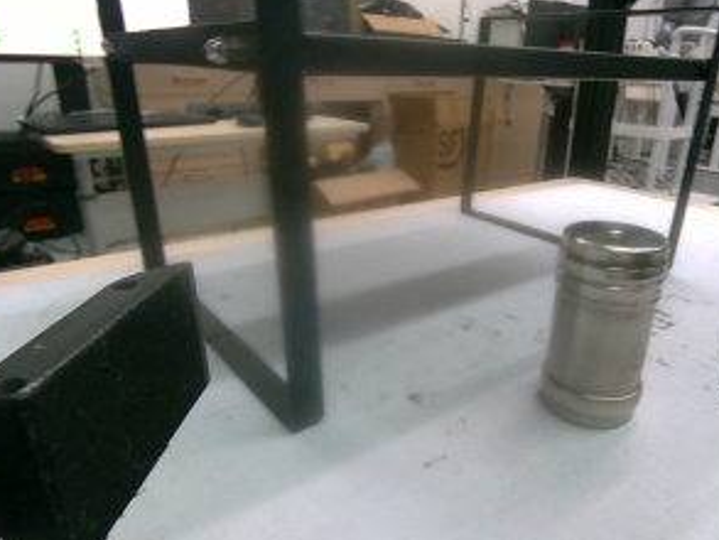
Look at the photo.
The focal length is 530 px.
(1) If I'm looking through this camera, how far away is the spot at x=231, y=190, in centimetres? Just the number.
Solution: 178.4
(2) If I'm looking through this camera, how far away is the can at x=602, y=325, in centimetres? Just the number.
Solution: 19.8
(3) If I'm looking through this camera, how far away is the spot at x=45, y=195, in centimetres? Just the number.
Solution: 251.3
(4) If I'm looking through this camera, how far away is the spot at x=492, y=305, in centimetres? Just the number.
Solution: 32.7
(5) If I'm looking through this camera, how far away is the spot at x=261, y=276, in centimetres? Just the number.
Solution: 37.5
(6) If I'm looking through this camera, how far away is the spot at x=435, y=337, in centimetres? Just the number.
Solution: 29.0
